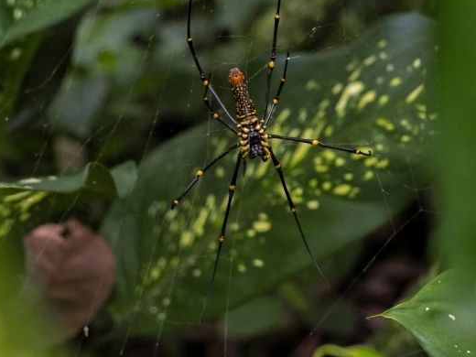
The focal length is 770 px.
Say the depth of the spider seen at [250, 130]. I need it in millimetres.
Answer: Looks like 327 millimetres.
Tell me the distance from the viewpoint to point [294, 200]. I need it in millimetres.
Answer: Somewhere near 299 millimetres.
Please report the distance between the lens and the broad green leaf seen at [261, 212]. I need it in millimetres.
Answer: Looks like 303 millimetres.
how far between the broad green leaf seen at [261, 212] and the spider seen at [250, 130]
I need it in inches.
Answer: It's about 1.6 inches.
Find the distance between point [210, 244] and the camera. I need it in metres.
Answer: Point [210, 244] sits about 0.309 metres away.
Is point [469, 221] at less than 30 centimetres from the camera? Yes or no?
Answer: yes
